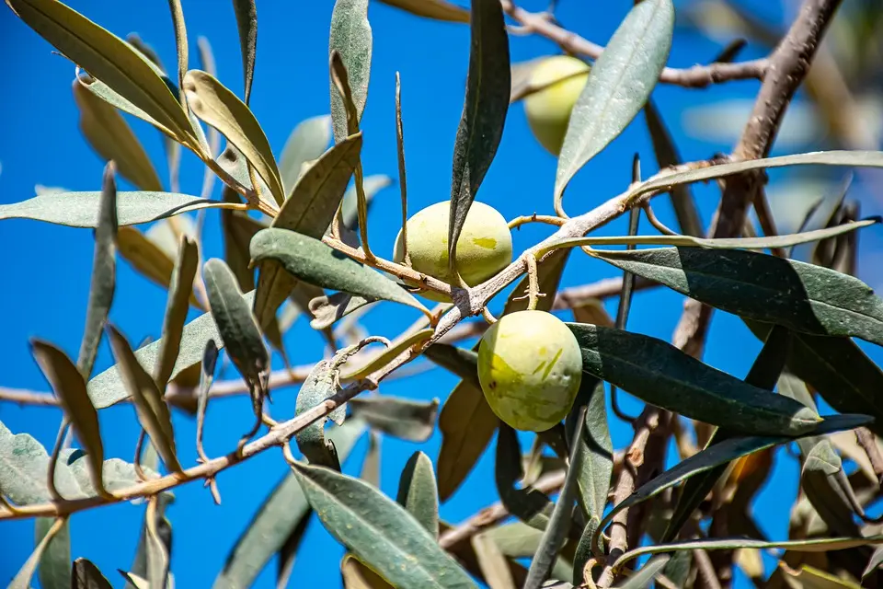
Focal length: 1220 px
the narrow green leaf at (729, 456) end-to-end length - 2.1 inches
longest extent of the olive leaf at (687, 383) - 1.9 inches
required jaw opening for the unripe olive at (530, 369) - 0.7 inches
